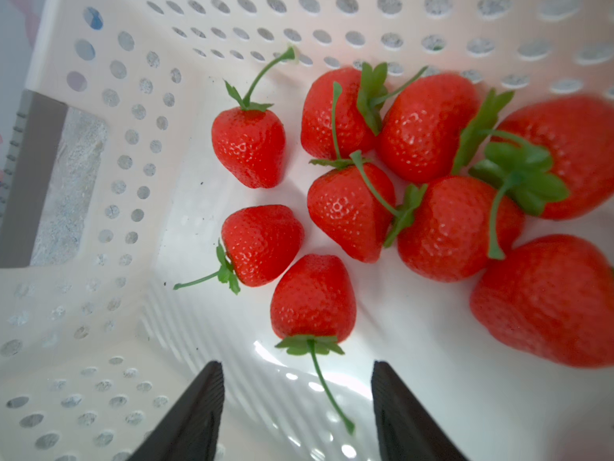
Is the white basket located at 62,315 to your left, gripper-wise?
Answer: yes
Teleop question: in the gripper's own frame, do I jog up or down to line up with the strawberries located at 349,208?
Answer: For pointing at the strawberries located at 349,208, the required vertical shift in the gripper's frame is up.
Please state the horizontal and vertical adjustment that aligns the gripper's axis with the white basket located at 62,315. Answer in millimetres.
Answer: In the gripper's frame, pointing the fingers straight at the white basket located at 62,315 calls for a shift of 140 millimetres left and 25 millimetres down.
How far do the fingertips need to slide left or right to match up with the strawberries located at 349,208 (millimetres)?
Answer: Relative to the jaws, the side-to-side position of the strawberries located at 349,208 is 19 millimetres right.
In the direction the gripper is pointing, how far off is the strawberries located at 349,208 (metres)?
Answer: Along where the gripper points, the separation between its tips and the strawberries located at 349,208 is 0.039 metres.
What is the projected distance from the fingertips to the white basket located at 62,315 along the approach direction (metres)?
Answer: Depth-wise, along the approach, the white basket located at 62,315 lies in front of the fingers by 0.052 metres.
